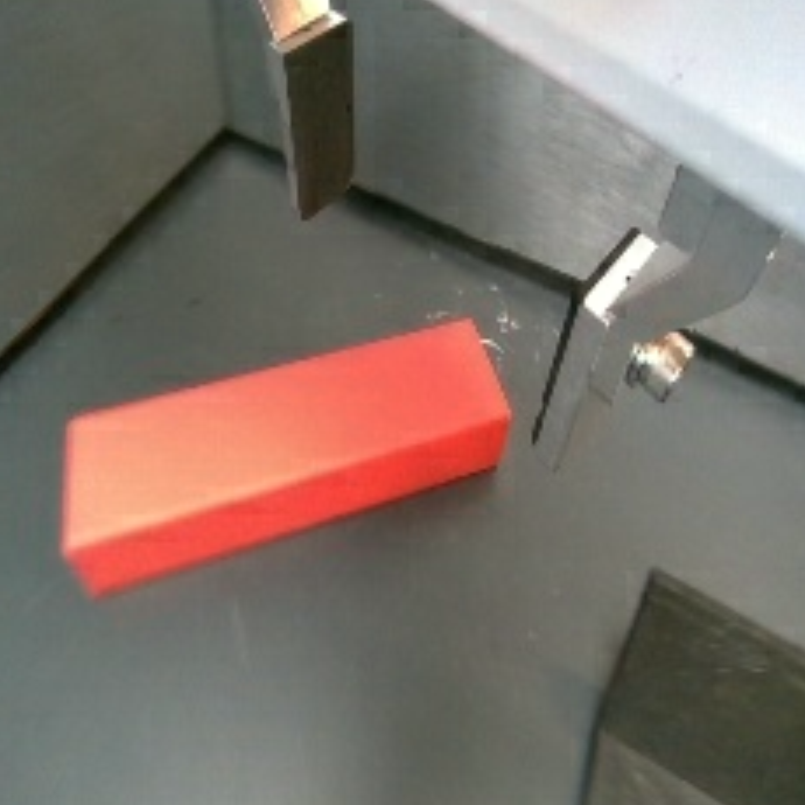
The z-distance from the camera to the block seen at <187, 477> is 179 millimetres.
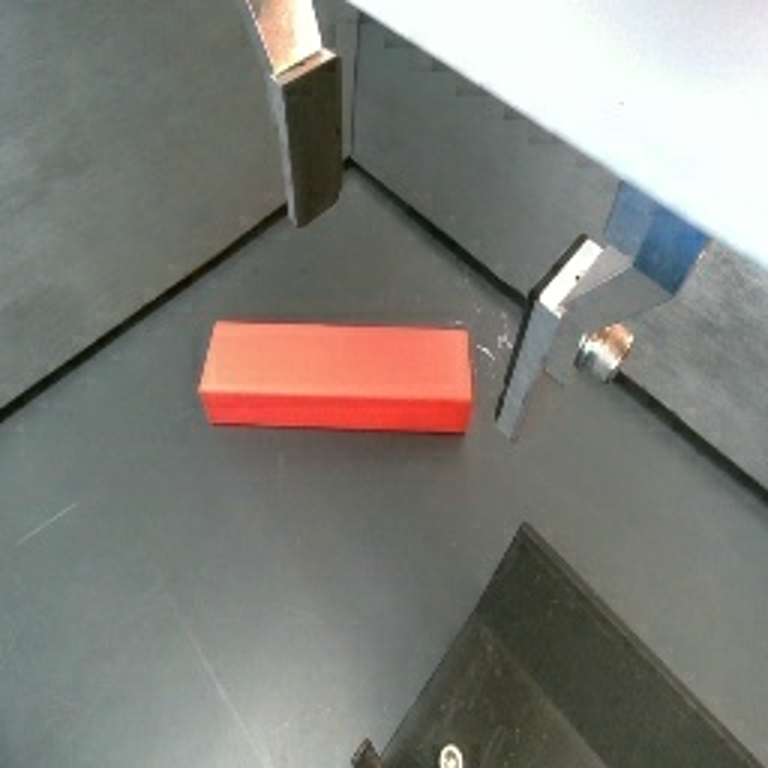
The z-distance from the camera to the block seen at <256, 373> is 263 millimetres.
